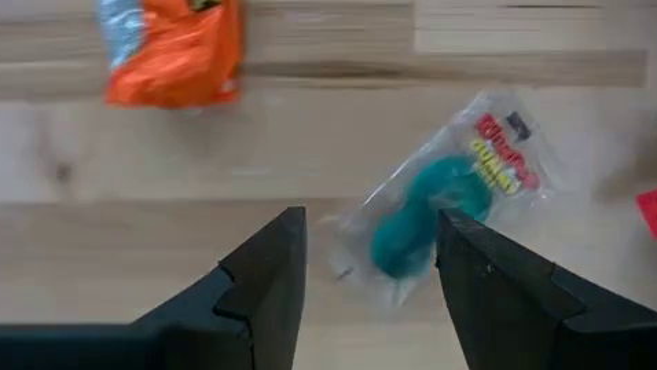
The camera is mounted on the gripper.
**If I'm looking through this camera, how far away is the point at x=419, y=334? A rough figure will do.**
Looks like 15 cm.

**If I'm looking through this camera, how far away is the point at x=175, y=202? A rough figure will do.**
Looks like 14 cm.

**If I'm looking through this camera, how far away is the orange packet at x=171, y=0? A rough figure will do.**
Looks like 11 cm.

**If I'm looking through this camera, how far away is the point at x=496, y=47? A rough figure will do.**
Looks like 13 cm.

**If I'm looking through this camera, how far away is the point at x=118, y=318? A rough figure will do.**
Looks like 15 cm.

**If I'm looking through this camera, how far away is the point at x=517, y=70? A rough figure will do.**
Looks like 13 cm.

